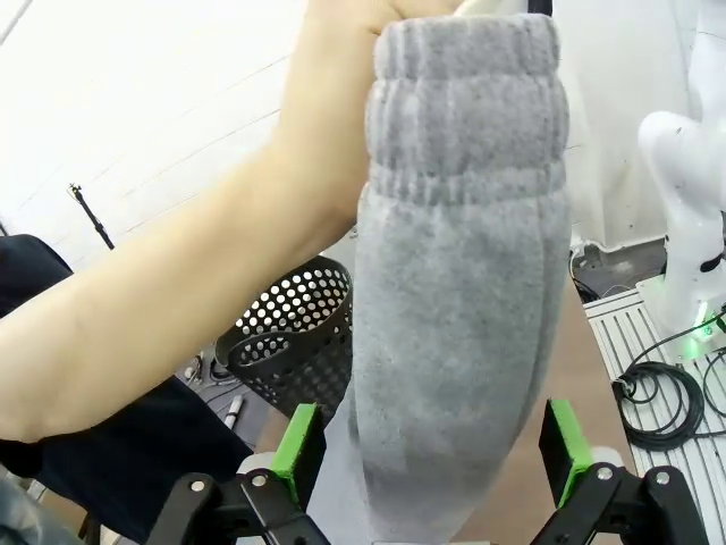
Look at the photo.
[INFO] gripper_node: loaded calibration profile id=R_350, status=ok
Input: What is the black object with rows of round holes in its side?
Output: A perforated plastic basket
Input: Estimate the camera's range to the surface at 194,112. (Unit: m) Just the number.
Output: 1.74
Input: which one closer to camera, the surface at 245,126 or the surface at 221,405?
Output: surface at 245,126
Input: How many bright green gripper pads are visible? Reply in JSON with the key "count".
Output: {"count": 2}
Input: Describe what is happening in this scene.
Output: A person's bare arm reaches in from the left, holding up a piece of grey fabric with a gathered, elastic-looking band in front of the camera. Two black gripper jaws with green pads are at the bottom of the view. Behind them are a black basket, a brown surface, and a white robot arm beside a coil of black cable.
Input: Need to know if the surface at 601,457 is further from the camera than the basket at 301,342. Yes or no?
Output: no
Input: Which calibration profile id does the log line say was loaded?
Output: The log line says the loaded calibration profile id was R_350.
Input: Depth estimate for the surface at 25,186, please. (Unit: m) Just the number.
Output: 2.10
